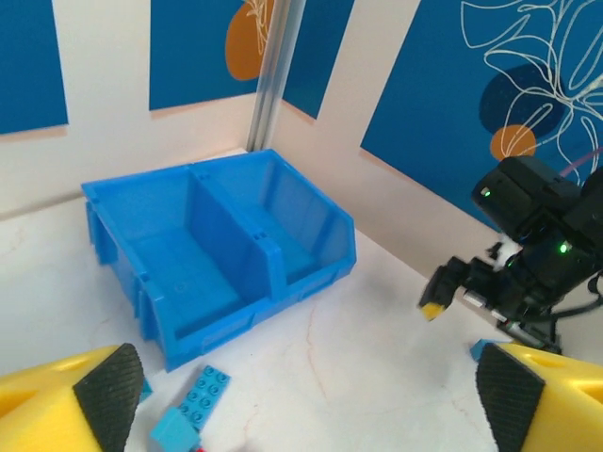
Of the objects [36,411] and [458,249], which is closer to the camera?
[36,411]

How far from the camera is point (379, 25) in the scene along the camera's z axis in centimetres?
61.2

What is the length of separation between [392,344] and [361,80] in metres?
0.453

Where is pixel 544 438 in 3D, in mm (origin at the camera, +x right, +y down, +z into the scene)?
(46, 40, 70)

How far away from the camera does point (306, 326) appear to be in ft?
1.709

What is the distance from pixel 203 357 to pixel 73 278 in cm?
20.2

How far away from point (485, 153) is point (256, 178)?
1.227ft

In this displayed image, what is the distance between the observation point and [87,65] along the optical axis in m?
0.487

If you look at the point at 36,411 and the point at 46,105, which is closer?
the point at 36,411

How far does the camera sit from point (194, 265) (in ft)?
1.785

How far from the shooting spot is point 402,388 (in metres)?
0.487

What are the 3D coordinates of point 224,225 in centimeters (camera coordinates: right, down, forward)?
(-10.5, 0.0, 50.2)

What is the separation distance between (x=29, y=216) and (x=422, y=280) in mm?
634

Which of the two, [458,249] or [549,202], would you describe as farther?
[458,249]

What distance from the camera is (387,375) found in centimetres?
49.6

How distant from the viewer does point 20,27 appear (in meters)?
0.412

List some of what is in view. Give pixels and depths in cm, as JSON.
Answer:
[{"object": "divider", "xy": [231, 221], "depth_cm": 48.7}]

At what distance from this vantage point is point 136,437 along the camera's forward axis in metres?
0.364
